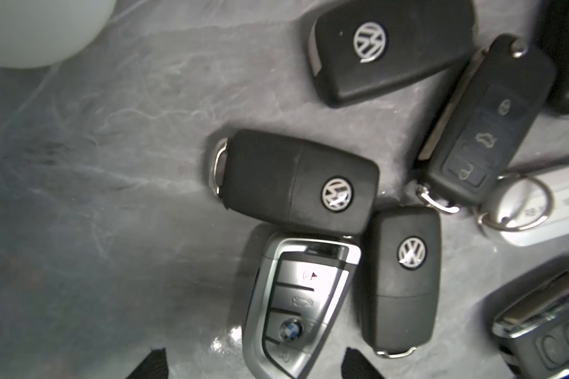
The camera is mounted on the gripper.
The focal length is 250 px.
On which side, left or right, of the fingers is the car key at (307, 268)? To center on the car key at (307, 268), the arm must translate right.
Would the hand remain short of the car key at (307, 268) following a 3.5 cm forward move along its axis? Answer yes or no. No.
